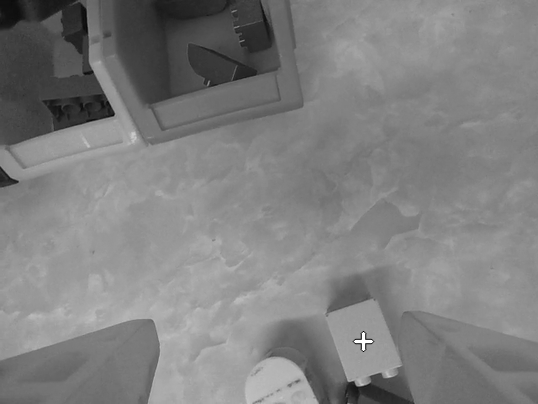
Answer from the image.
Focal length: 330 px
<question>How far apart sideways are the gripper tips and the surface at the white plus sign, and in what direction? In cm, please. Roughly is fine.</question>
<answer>right 5 centimeters</answer>
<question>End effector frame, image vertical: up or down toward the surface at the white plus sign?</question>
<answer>down</answer>
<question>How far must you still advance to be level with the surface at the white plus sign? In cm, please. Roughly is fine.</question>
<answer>approximately 7 centimeters</answer>
